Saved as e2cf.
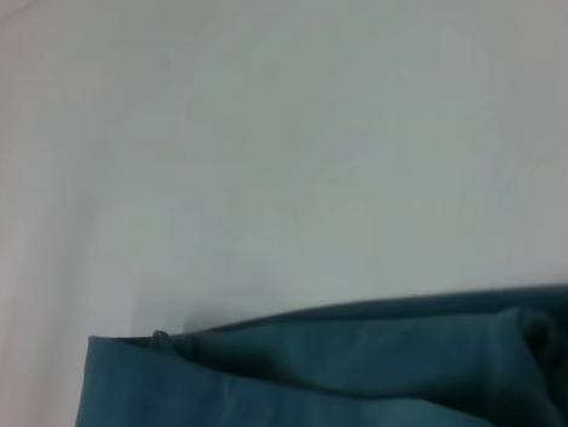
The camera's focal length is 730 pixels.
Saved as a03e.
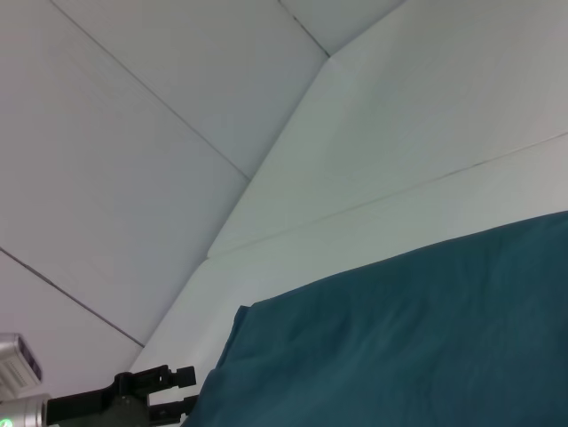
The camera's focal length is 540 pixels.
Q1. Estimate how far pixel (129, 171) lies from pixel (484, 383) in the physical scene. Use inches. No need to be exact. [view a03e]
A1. 31 inches

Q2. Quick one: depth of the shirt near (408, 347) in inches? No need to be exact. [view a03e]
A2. 16 inches

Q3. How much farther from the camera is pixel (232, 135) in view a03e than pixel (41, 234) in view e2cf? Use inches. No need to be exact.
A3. 23 inches

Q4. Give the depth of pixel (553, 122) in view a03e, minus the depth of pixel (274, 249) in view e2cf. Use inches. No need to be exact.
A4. 5 inches

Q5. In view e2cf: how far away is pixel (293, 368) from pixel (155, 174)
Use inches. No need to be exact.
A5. 7 inches

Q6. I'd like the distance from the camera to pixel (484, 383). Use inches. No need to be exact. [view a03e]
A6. 13 inches

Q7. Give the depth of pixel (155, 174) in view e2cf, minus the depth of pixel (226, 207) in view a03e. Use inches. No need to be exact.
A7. -25 inches

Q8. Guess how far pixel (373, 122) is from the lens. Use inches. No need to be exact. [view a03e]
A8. 31 inches

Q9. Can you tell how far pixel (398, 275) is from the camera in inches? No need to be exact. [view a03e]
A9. 19 inches

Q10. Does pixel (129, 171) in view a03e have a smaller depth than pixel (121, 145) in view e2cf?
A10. no

